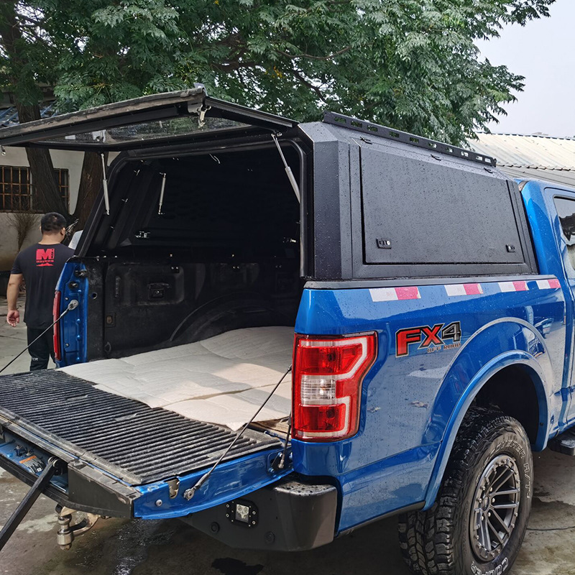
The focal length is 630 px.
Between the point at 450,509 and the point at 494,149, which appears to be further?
the point at 494,149

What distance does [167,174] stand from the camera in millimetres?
4137

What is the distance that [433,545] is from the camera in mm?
2760

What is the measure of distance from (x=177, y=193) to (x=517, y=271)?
224cm

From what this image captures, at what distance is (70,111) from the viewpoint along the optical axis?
26.3 ft

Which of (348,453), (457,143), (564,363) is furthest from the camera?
(457,143)

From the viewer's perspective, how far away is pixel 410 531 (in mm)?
2834

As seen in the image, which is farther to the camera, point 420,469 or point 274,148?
point 274,148

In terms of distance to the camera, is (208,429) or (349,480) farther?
(208,429)

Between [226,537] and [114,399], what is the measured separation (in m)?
1.25

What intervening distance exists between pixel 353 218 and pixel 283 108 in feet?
25.0

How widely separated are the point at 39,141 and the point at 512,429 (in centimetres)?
294

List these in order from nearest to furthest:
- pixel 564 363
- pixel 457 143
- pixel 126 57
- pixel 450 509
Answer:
pixel 450 509
pixel 564 363
pixel 126 57
pixel 457 143

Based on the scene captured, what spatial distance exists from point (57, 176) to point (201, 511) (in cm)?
1611

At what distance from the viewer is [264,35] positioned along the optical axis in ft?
28.3

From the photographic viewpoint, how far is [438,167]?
309 centimetres

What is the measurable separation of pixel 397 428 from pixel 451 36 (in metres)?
7.25

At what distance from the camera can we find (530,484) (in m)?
3.27

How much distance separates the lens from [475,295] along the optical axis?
2.88 metres

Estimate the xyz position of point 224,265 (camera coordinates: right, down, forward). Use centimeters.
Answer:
(-47, -17, 475)

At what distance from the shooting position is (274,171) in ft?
14.9

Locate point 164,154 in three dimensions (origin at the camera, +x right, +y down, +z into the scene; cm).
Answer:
(-71, -77, 363)

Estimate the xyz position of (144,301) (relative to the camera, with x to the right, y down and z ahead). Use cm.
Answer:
(-95, 9, 417)
